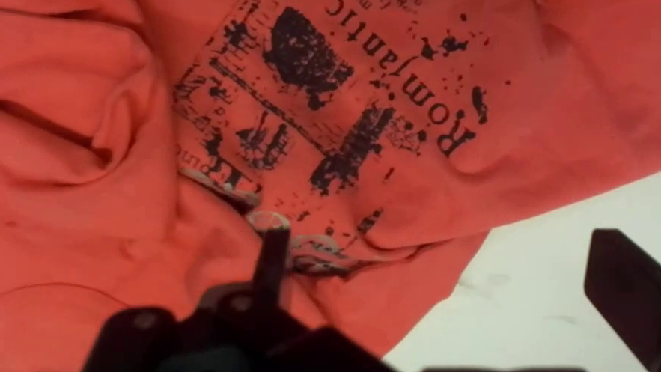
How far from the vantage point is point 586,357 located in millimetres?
353

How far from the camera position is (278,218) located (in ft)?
0.94

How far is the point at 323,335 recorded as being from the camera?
0.320ft

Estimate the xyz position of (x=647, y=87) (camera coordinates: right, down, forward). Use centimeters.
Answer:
(17.0, -5.3, 29.4)

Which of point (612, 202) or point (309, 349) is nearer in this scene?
point (309, 349)

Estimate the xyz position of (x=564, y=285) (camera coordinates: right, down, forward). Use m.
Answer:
(0.143, 0.061, 0.339)

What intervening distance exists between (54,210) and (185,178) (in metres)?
0.07

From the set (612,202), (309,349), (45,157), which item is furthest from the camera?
(612,202)

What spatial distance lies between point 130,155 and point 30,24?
78 mm

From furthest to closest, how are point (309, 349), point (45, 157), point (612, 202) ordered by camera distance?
point (612, 202), point (45, 157), point (309, 349)

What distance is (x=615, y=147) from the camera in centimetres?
29.5

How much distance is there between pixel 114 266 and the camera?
0.34 m

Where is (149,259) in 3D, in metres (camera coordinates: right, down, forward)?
(-0.109, 0.044, 0.331)

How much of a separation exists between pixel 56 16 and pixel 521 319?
1.034 feet

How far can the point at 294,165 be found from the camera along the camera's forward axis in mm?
281

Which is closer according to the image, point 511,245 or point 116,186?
point 116,186

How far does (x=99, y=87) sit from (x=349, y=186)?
13.4 centimetres

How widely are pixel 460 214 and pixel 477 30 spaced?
94mm

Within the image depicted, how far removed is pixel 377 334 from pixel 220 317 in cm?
24.0

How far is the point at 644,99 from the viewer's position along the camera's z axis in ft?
0.97

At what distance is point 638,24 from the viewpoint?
286 mm

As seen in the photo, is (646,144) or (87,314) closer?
(646,144)

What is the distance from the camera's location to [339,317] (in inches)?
13.04
